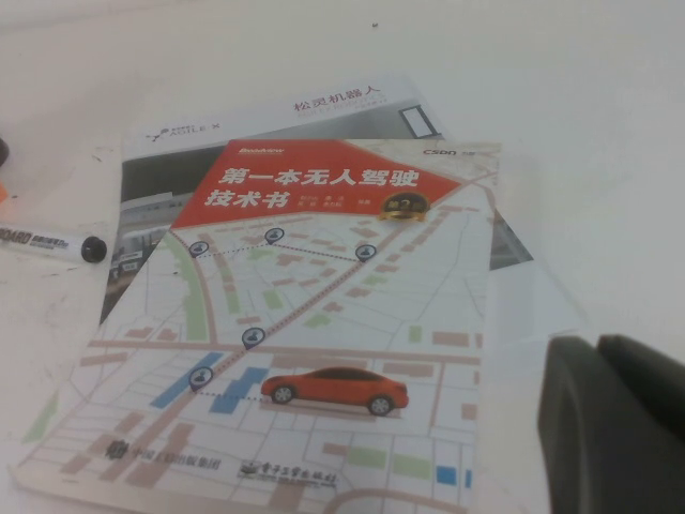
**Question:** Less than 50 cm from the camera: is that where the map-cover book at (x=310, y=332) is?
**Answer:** yes

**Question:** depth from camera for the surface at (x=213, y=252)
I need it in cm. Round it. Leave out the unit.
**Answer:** 35

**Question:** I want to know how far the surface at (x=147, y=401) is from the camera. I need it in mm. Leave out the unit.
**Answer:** 281

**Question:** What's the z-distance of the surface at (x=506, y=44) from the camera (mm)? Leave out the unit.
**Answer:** 520

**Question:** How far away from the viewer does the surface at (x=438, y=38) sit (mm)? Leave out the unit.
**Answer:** 547

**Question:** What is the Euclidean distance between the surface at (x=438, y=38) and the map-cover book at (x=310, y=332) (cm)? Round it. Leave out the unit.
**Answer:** 35

